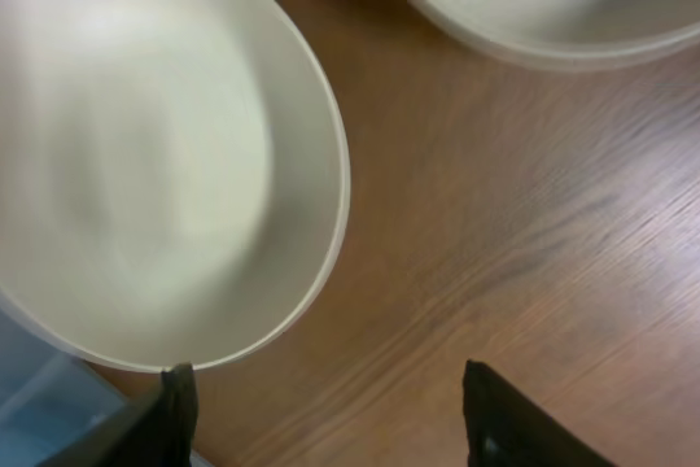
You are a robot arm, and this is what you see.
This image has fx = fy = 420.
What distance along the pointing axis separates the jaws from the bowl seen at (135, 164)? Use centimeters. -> The bowl seen at (135, 164): 15.9 centimeters.
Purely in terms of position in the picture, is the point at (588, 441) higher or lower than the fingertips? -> The point at (588, 441) is lower in the picture.
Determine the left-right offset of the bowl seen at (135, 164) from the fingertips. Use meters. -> Approximately 0.106 meters left.
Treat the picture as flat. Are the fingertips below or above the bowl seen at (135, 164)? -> The fingertips appear below the bowl seen at (135, 164) in the picture.
